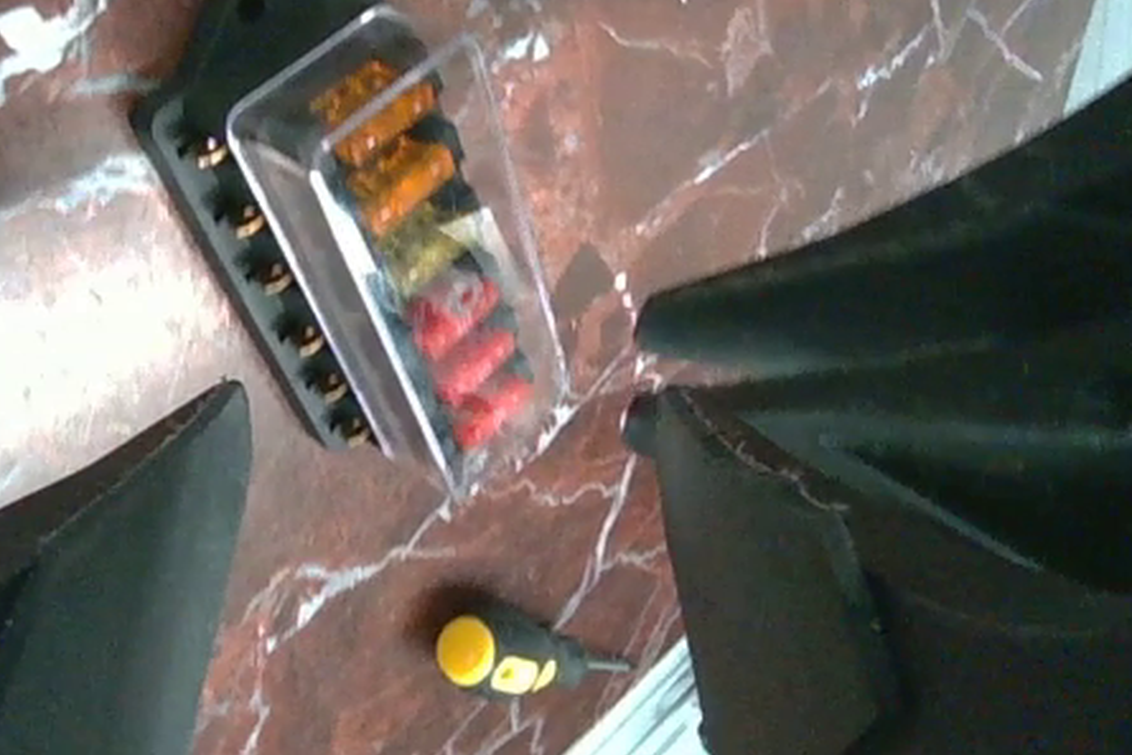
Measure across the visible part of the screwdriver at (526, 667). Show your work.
Physical span ≈ 2.3 cm
Edges: (513, 695), (546, 626)
Apparent span = √((546 - 513)² + (695 - 626)²) = 76 px
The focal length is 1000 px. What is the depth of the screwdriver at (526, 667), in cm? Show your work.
Distance = focal length · physical span / apparent span = 1000 · 2.3 / 76 = 30.3 cm
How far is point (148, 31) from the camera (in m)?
0.163
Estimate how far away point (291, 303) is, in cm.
19.1
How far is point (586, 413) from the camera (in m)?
0.310
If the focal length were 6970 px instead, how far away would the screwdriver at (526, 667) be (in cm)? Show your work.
Distance = focal length · physical span / apparent span = 6970 · 2.3 / 76 = 210.9 cm
